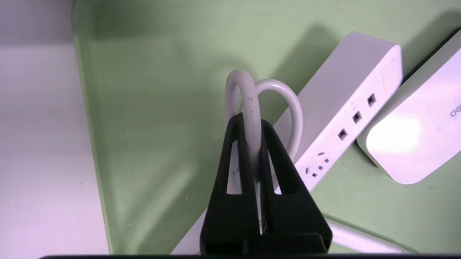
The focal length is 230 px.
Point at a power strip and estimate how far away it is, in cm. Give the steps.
Location: (353, 85)
Edges: (298, 150), (388, 42)
Span in the image = sqrt((388 - 298)^2 + (150 - 42)^2) = 141 px
Real span ≈ 8.0 cm
Depth = focal length * real span / span in the image = 230 * 8.0 / 141 = 13.0 cm
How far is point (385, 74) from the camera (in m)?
0.14
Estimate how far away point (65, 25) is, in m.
0.16
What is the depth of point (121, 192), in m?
0.19
